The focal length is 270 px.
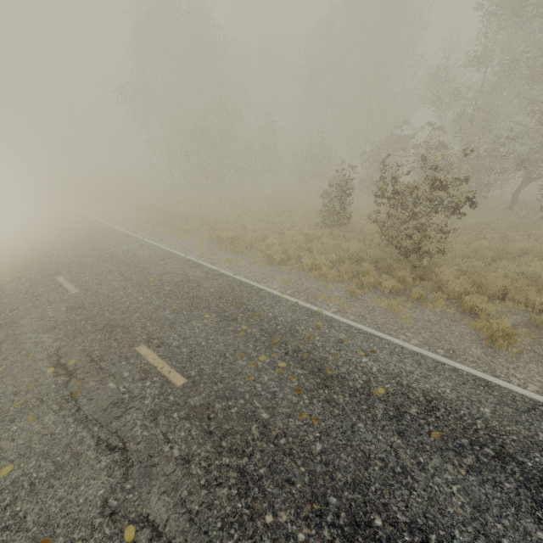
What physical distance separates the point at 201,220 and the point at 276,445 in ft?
40.3

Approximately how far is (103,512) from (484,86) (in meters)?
20.8

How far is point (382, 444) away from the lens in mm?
3775

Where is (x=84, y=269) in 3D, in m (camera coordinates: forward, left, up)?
(8.85, 6.10, 0.07)

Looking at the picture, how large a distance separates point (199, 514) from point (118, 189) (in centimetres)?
2542

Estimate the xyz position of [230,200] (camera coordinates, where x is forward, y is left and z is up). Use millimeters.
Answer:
(19250, 2918, 5023)

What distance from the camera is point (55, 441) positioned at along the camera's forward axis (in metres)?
3.84

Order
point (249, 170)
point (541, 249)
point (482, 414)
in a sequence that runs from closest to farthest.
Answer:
1. point (482, 414)
2. point (541, 249)
3. point (249, 170)

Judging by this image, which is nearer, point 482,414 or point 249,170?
point 482,414

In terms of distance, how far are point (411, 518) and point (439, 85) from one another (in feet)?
72.6

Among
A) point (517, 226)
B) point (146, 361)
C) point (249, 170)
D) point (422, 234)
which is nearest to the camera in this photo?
point (146, 361)

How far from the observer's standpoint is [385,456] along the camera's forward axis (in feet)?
11.9

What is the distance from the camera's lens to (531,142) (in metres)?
16.1

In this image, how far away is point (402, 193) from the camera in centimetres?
924

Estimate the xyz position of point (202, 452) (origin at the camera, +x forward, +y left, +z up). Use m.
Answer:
(3.67, 0.94, -2.45)

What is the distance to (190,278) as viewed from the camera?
837cm

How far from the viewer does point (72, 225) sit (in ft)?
44.5

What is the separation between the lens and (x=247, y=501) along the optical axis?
3.18m

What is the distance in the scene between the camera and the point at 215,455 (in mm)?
3641

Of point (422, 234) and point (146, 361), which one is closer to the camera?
point (146, 361)

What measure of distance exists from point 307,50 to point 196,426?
33817 mm

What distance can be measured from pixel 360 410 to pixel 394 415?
0.52 meters

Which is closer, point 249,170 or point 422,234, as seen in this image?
point 422,234
